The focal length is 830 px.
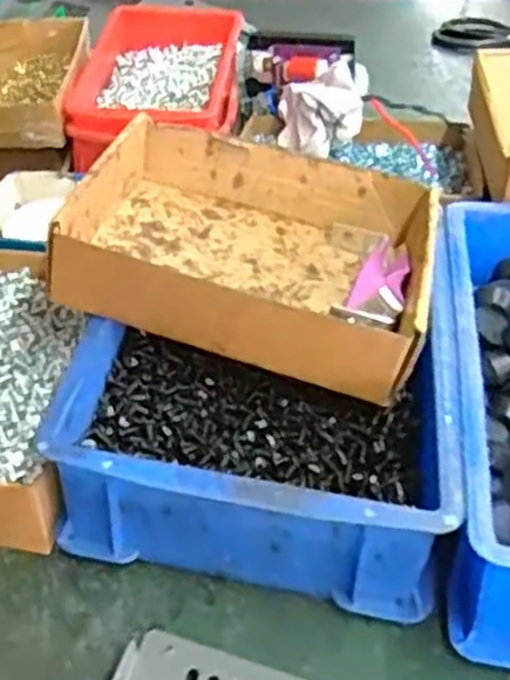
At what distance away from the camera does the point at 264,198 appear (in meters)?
0.610

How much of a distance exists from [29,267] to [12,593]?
249 mm

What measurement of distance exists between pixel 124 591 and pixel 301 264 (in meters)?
0.243

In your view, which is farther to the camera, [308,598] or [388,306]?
[388,306]

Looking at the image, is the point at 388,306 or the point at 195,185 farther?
the point at 195,185

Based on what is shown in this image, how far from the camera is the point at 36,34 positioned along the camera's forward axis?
2.690 feet

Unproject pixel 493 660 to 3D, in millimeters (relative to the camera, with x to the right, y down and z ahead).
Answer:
(109, 149, 426)

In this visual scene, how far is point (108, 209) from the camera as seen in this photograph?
55.3cm

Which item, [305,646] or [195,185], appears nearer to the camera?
[305,646]

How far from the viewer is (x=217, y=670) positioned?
0.408 m

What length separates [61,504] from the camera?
1.464 ft

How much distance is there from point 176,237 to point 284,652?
0.271m

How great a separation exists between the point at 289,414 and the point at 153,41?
0.489m

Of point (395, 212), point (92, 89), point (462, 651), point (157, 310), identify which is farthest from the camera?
point (92, 89)

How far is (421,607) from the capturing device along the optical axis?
442mm

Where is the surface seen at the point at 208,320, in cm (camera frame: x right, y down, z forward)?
(-2.7, -1.2, 47.1)

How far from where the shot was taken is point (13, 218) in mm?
705

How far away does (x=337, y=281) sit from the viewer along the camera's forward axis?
1.843 ft

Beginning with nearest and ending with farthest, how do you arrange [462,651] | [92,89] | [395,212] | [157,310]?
1. [462,651]
2. [157,310]
3. [395,212]
4. [92,89]

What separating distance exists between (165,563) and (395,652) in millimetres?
121

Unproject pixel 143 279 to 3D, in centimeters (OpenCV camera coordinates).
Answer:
(-6.3, -3.4, 46.2)

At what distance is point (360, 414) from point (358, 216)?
0.175 meters

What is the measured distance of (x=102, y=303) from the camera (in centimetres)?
47.9
